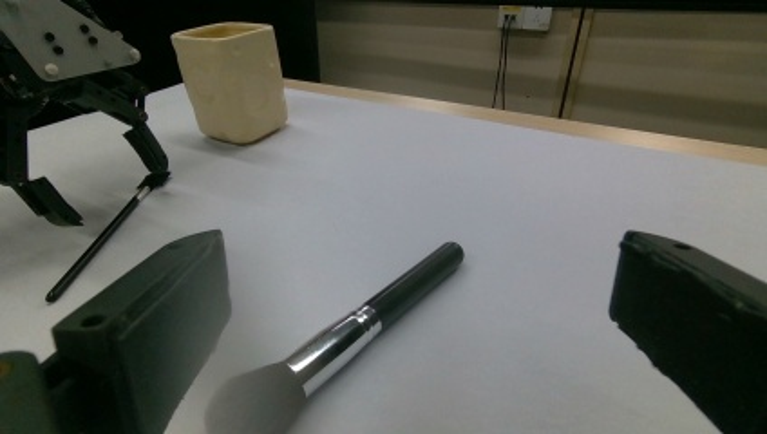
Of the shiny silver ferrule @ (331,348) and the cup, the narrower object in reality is the shiny silver ferrule.
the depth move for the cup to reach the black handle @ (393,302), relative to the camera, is closer
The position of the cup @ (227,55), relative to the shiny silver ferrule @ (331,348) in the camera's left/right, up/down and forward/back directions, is 0.122 m left, 0.212 m up and 0.183 m forward.
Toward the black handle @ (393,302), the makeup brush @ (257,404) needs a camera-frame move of 0.059 m right, 0.035 m up and 0.042 m forward.
